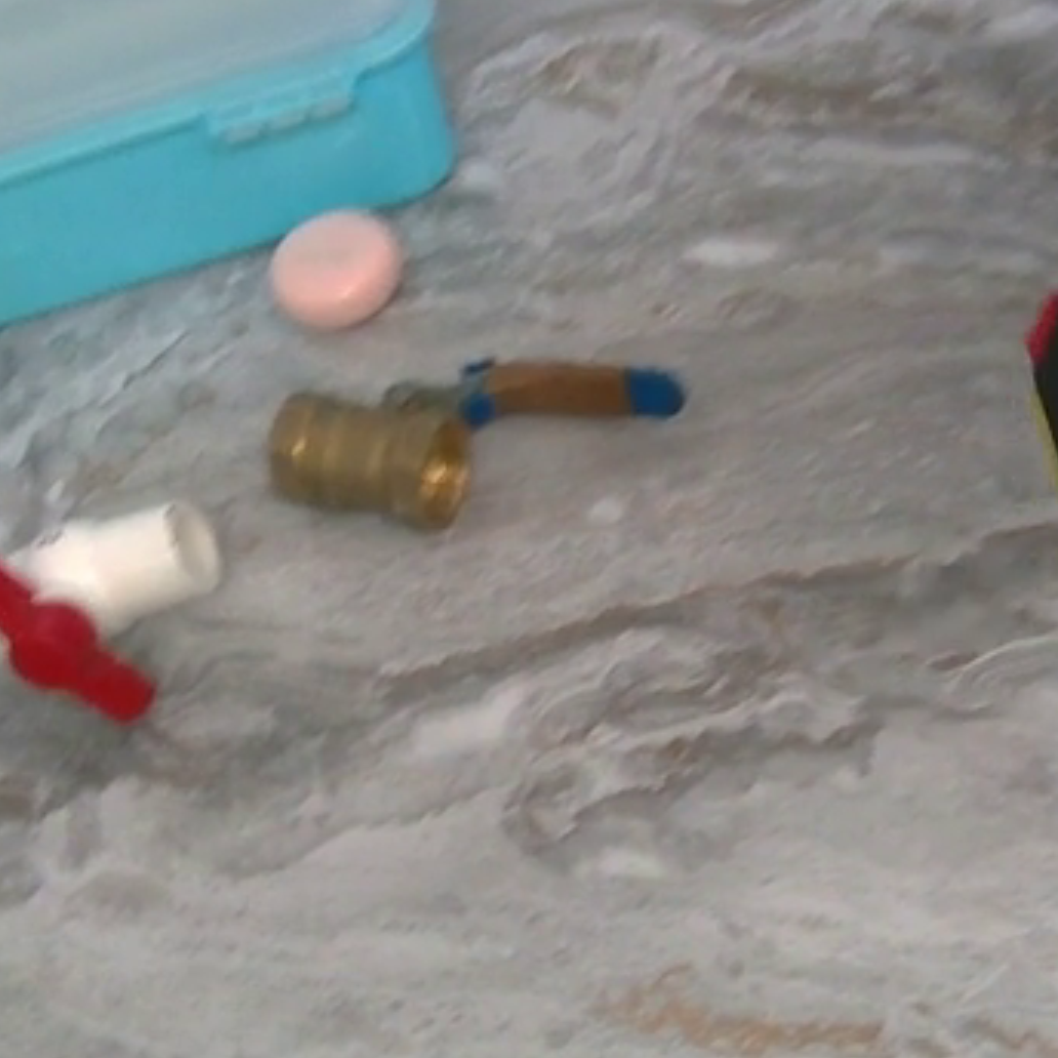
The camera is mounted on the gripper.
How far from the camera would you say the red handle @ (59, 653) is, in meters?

0.351 m

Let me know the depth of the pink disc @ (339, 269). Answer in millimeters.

434 mm

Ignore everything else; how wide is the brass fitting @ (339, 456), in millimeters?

32 mm

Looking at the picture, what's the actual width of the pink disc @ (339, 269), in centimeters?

4.7 cm

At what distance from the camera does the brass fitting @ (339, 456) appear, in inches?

14.8 in

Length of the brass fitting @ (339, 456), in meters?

0.064 m

